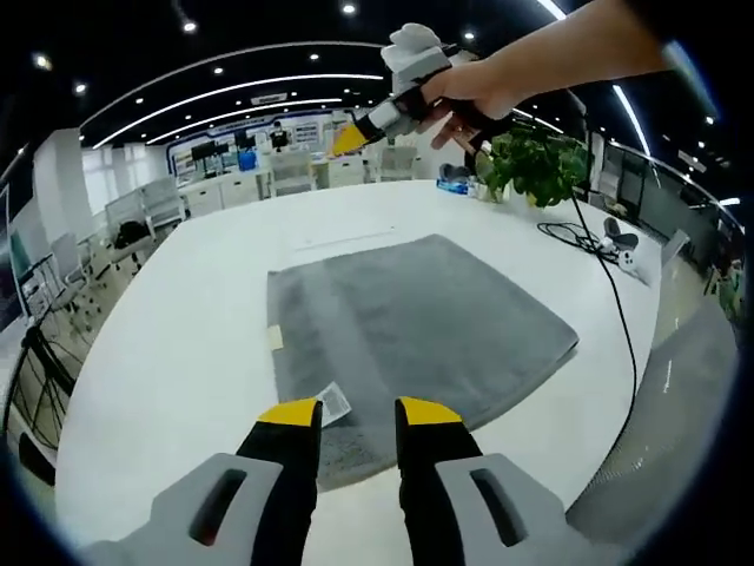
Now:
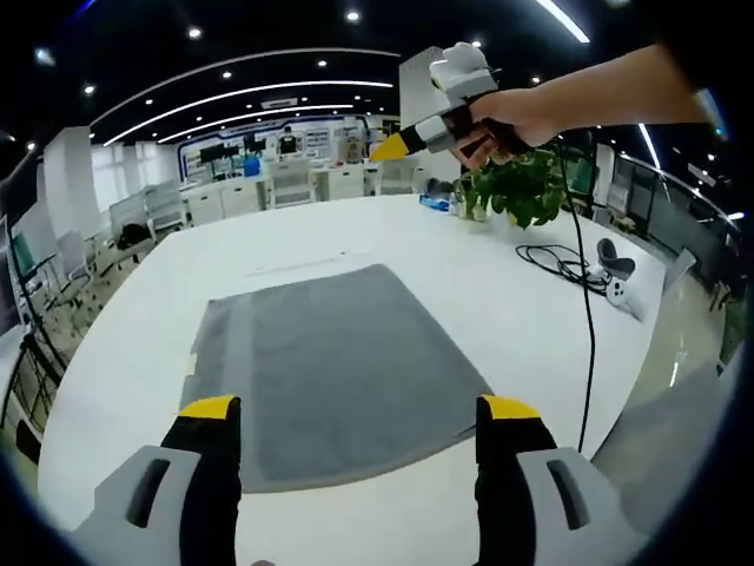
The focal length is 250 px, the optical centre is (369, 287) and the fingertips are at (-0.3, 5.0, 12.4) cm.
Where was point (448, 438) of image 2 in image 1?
[552, 364]
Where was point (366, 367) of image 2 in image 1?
[470, 317]
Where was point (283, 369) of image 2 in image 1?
[391, 327]
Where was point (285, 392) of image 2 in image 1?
[406, 346]
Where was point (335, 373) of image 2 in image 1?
[445, 324]
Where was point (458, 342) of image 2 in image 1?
[534, 296]
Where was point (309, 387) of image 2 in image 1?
[427, 338]
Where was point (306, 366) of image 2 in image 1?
[415, 320]
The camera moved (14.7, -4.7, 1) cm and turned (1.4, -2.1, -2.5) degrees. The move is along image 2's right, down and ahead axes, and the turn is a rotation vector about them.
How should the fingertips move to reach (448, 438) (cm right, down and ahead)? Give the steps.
Match in image 1: (552, 364)
Lens distortion: too large to triangulate
Estimated depth: about 21.1 cm
Right of the camera: about 8.0 cm
Down from the camera: about 15.2 cm
From the fingertips = (right, down, depth) - fingertips = (8.0, 15.2, 21.1) - (-0.3, 5.0, 12.4) = (8.3, 10.2, 8.7) cm
If I closed now, would that point be between the fingertips? no
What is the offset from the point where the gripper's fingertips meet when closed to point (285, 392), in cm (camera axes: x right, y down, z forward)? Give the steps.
Match in image 1: (406, 346)
Lens distortion: too large to triangulate
Estimated depth: about 26.3 cm
Right of the camera: about -9.8 cm
Down from the camera: about 12.2 cm
From the fingertips = (right, down, depth) - fingertips = (-9.8, 12.2, 26.3) - (-0.3, 5.0, 12.4) = (-9.5, 7.2, 13.9) cm
If I closed now, would that point be between the fingertips? no
